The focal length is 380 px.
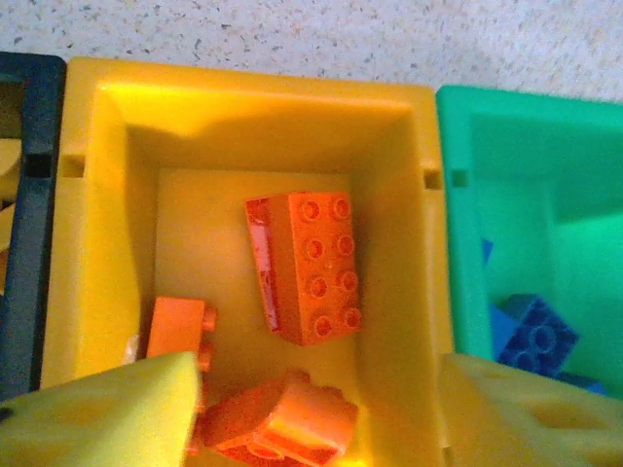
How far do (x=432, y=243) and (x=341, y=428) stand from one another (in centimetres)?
7.0

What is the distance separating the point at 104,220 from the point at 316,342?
9.2 cm

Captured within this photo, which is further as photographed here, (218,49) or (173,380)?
(218,49)

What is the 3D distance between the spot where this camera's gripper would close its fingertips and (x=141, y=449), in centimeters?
4.2

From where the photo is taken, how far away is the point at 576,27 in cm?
24.9

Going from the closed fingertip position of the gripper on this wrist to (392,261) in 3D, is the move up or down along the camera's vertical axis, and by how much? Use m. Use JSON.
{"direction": "up", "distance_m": 0.023}

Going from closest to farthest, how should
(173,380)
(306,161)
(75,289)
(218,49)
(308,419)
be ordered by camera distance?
(173,380)
(75,289)
(308,419)
(306,161)
(218,49)

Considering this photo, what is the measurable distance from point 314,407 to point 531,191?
0.179m

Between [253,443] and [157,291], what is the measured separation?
0.084 meters

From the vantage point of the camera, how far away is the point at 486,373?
0.078 metres

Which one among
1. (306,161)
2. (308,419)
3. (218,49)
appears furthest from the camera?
(218,49)

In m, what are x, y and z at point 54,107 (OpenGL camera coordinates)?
(-0.075, 0.037, -0.110)

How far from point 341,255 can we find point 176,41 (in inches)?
5.73

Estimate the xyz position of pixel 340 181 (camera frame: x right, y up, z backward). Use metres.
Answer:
(0.015, 0.027, -0.198)

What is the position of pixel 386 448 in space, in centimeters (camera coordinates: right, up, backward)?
(3.1, -8.7, -15.2)

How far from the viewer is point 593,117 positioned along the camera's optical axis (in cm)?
14.3

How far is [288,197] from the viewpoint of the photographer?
15.6cm

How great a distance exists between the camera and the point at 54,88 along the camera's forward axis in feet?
0.363

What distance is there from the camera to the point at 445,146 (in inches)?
5.15

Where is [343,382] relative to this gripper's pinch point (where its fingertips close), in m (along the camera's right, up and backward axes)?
(0.014, -0.040, -0.093)

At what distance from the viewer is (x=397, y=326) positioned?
0.141m

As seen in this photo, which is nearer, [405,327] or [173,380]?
[173,380]

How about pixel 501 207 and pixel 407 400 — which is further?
pixel 501 207

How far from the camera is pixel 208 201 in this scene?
187 millimetres

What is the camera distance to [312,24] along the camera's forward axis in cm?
21.6

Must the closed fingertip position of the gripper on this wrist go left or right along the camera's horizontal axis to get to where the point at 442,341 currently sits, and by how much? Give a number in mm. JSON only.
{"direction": "right", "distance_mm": 41}

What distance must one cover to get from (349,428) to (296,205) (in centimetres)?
8.5
